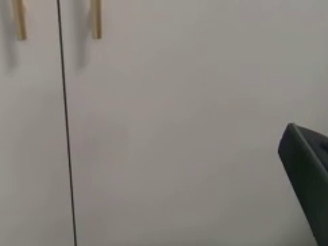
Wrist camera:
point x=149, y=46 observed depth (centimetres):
51
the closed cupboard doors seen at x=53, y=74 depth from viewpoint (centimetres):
51
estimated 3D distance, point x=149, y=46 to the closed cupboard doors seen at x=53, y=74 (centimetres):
11
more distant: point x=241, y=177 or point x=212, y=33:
point x=241, y=177
